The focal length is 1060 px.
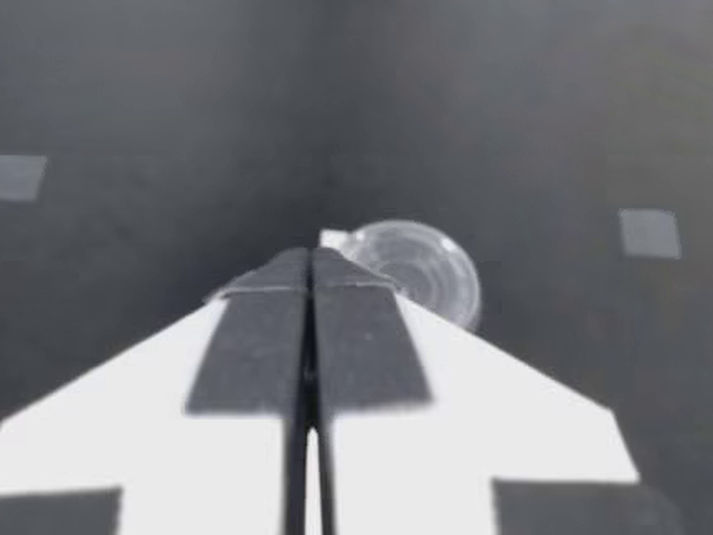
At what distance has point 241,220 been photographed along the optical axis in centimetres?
35.3

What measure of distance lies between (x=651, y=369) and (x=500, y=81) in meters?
0.12

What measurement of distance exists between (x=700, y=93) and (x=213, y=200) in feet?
0.62

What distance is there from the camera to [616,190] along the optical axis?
375 mm

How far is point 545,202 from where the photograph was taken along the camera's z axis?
369 millimetres

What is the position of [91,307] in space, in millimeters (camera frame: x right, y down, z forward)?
(-84, 13, 331)

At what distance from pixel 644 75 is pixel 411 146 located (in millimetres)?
99

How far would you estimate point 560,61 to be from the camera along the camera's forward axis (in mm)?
405

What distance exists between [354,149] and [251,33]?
0.217 feet

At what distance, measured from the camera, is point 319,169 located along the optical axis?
36.8 cm

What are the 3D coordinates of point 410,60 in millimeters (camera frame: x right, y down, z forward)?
(20, -79, 399)

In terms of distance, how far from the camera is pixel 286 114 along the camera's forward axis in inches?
14.93

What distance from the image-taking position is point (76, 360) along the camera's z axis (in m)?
0.32

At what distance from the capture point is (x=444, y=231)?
359mm
